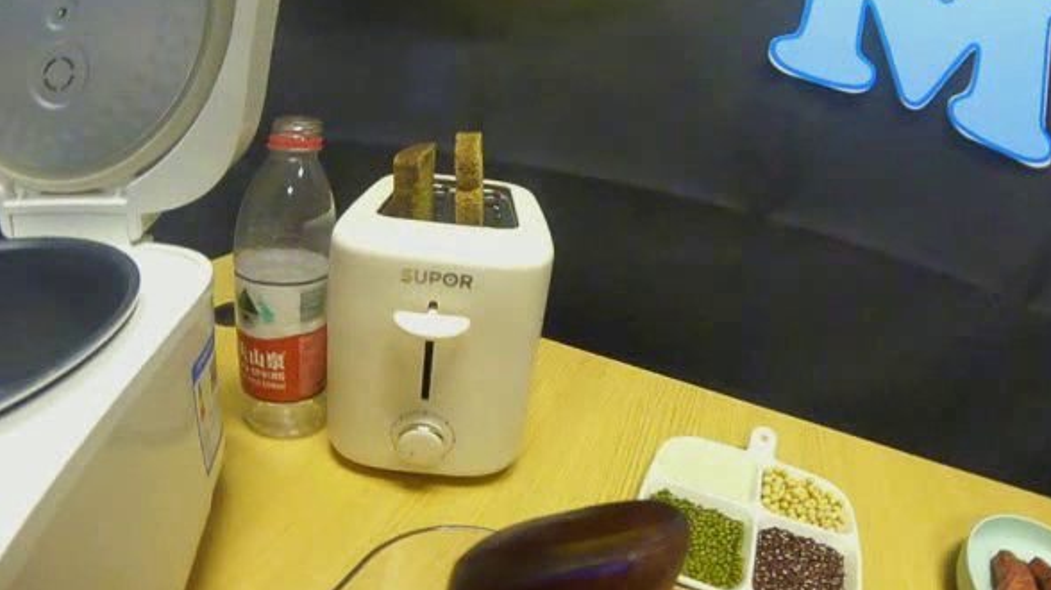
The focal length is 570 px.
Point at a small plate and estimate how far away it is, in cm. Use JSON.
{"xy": [985, 540], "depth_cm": 33.3}
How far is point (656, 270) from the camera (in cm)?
58.6
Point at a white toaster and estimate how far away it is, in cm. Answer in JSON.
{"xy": [437, 281], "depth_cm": 28.5}
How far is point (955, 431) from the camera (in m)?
0.541
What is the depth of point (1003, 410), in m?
0.507
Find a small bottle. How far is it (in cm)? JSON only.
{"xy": [286, 215], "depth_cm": 29.0}
